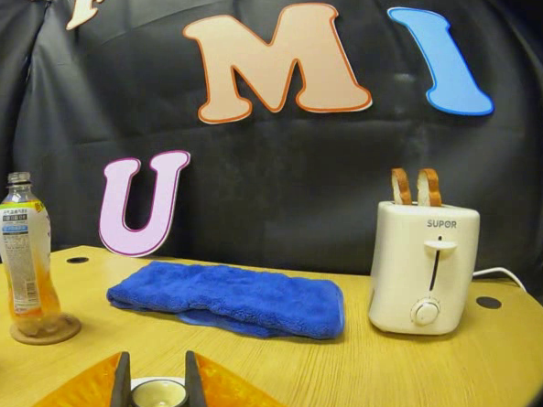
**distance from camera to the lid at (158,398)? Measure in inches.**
3.8

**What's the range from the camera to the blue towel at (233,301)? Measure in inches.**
14.7

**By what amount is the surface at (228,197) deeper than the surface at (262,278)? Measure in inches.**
9.4

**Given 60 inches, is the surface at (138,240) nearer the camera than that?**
yes

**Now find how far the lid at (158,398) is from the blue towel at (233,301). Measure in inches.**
11.0

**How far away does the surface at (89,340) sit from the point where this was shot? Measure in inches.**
10.4

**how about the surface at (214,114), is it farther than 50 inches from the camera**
no

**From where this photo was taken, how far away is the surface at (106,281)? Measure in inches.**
19.7

